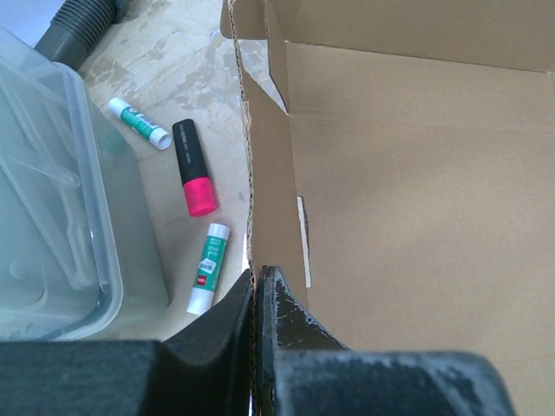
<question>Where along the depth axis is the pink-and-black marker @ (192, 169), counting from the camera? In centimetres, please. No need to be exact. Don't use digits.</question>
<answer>Thirty-seven centimetres</answer>
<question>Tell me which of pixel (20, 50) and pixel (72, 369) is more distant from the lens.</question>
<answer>Pixel (20, 50)</answer>
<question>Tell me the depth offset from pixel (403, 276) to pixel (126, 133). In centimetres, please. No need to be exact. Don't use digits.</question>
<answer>Sixteen centimetres</answer>
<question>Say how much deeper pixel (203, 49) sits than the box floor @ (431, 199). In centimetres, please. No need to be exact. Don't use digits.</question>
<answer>Fifteen centimetres</answer>
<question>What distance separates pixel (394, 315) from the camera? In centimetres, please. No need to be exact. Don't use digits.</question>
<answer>Twenty-five centimetres</answer>
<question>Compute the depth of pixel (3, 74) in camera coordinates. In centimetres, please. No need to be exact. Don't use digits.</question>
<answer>Twenty-three centimetres</answer>
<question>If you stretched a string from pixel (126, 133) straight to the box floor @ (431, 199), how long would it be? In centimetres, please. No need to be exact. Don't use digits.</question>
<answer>Thirty-two centimetres</answer>
